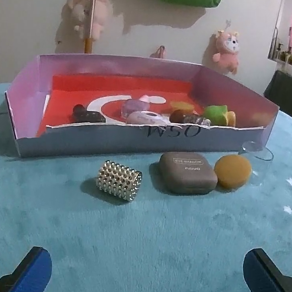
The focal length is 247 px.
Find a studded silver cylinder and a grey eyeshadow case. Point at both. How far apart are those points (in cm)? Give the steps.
Studded silver cylinder: at (119, 181), depth ≈ 18.9 cm
Grey eyeshadow case: at (188, 173), depth ≈ 21.2 cm
Offset in the image plane ≈ 5.8 cm
Depth offset = 21.2 − 18.9 = 2.3 cm
Distance = √(offset in the image plane² + depth offset²) = √(5.8² + 2.3²) = 6.2 cm
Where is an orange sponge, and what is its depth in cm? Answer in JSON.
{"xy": [233, 171], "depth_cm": 22.5}
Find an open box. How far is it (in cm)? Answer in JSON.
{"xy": [140, 137], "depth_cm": 23.8}
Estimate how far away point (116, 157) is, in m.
0.246
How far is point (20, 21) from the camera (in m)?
0.929
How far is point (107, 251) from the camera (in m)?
0.155
